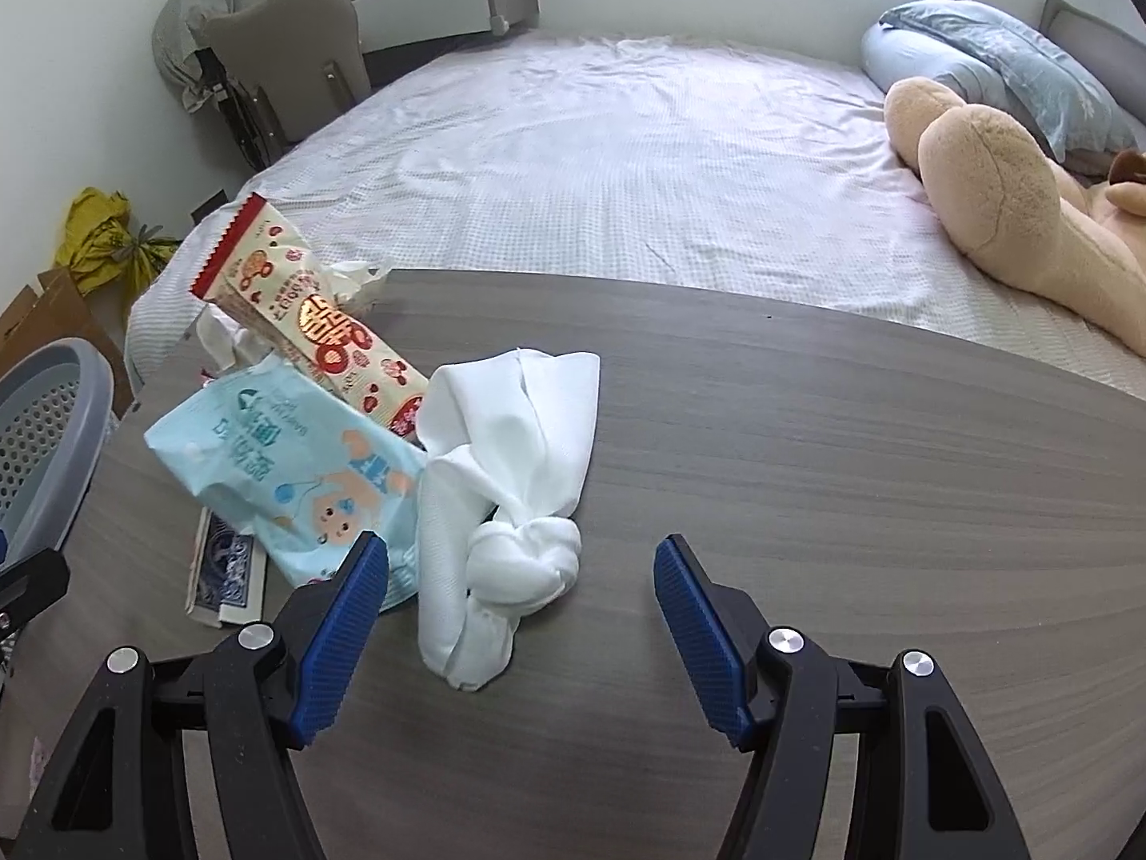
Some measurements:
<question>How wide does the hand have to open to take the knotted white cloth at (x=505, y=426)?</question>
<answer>4.2 cm.</answer>
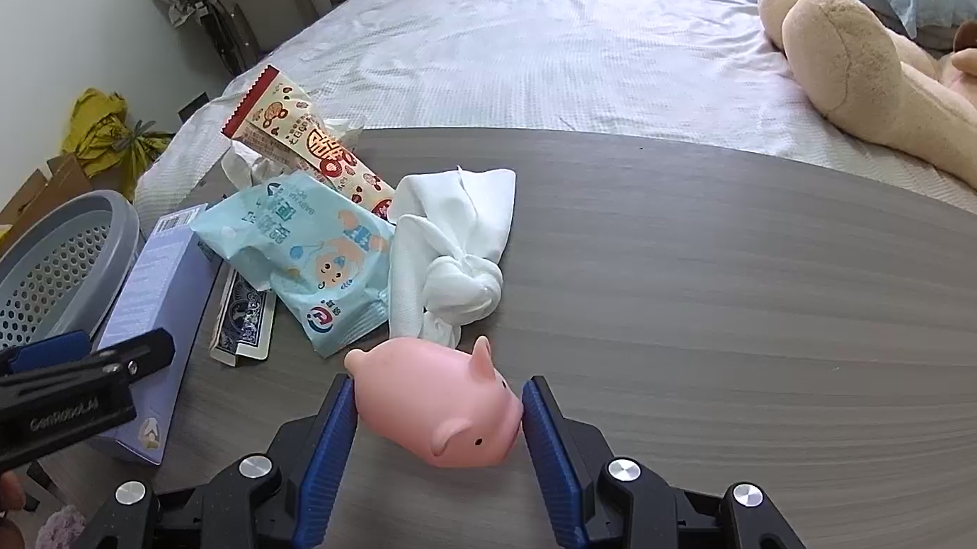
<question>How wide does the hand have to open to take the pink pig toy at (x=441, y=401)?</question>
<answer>4.3 cm.</answer>
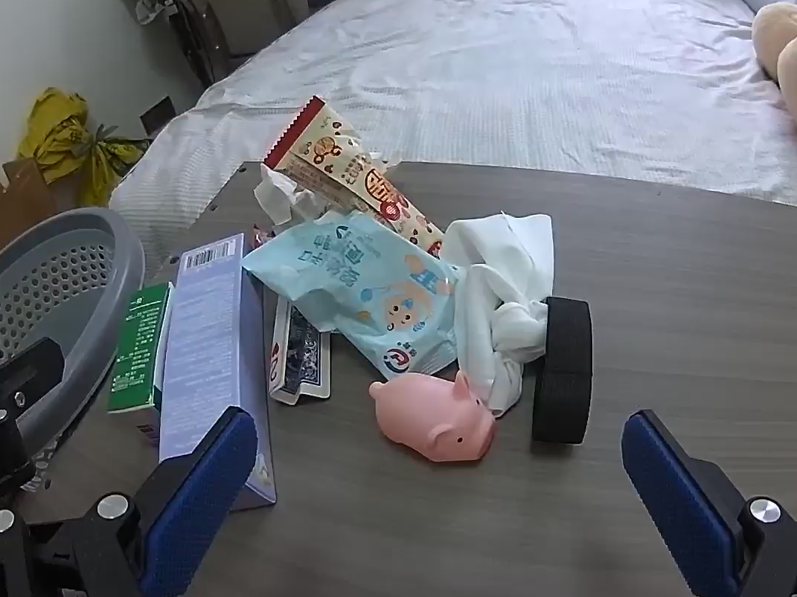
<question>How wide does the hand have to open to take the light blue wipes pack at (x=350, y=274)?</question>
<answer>5.3 cm.</answer>
